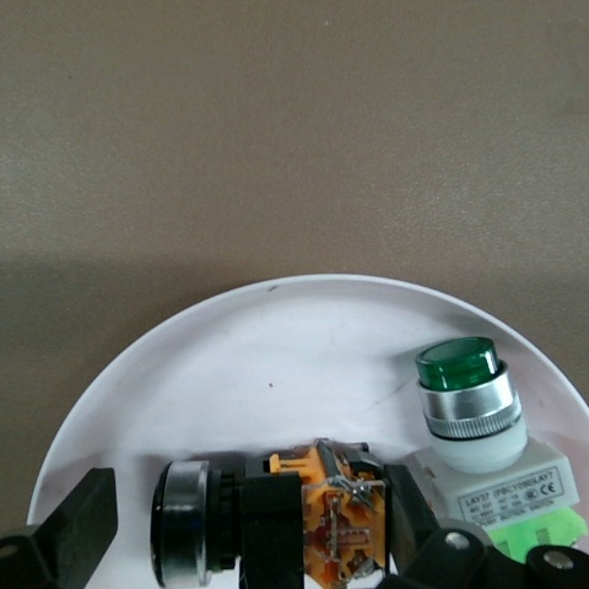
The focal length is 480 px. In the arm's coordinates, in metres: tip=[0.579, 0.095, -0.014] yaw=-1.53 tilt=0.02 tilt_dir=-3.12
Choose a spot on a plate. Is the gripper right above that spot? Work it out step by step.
Plate: pixel (275, 365)
Going straight down, the gripper lands at: (251, 479)
Offset right in the picture ≈ 0.010 m
Offset up in the picture ≈ 0.043 m
Picture right, in the arm's axes = (cos(yaw), sin(yaw)) = (cos(-1.53), sin(-1.53)) = (0.041, -0.999)
Picture up, in the arm's axes = (-sin(yaw), cos(yaw)) = (0.999, 0.041)
Move = offset right × picture right + offset up × picture up = 0.010 × (0.041, -0.999) + 0.043 × (0.999, 0.041) = (0.043, -0.008) m
Target = tip + move = (0.579, 0.095) + (0.043, -0.008) = (0.622, 0.087) m
Length of the move = √(0.043² + (-0.008)²) = 0.044 m
Lined up (within 0.02 m)? 0.044 ≥ 0.02, so no
